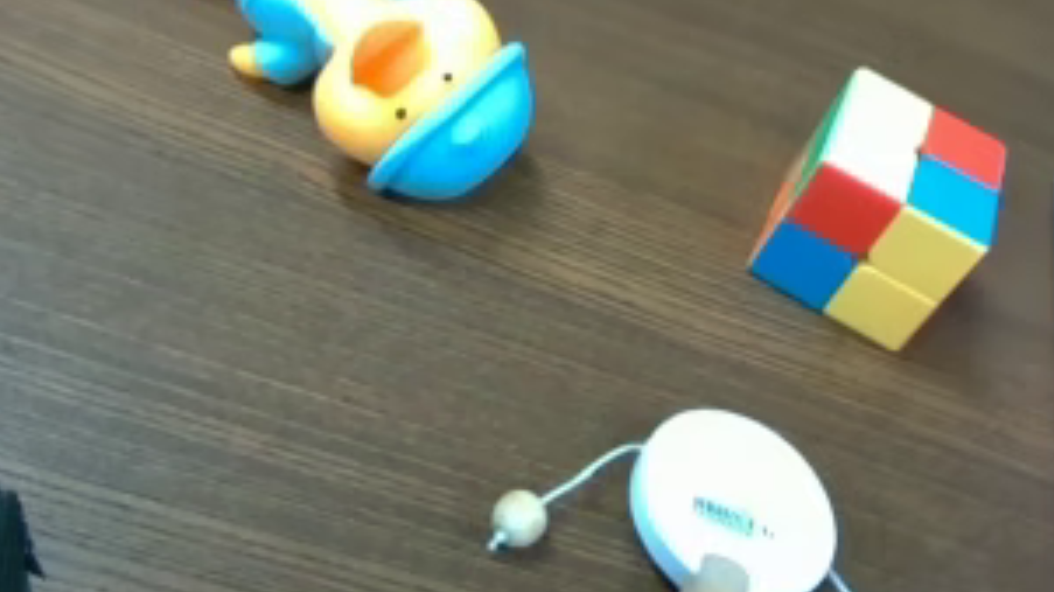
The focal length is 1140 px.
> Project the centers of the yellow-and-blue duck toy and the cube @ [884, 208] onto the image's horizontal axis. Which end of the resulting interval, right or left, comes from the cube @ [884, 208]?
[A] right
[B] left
[A]
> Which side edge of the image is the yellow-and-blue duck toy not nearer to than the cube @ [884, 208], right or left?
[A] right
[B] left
[A]
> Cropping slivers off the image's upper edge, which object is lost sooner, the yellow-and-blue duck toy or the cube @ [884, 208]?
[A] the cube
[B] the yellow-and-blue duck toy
[B]
